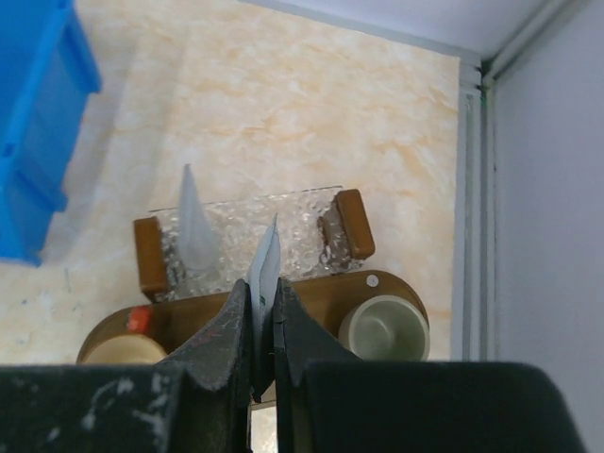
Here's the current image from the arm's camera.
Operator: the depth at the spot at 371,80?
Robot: About 19.6 inches from the camera.
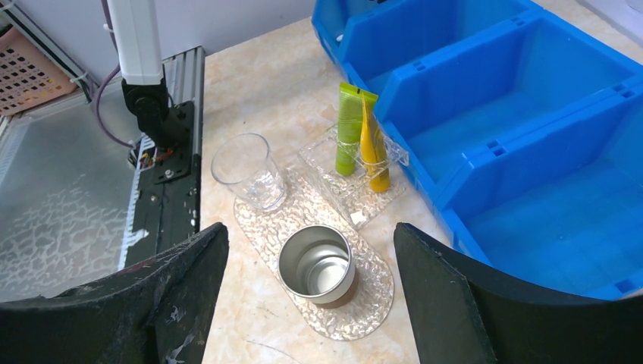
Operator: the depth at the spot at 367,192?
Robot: About 18.0 inches from the camera.
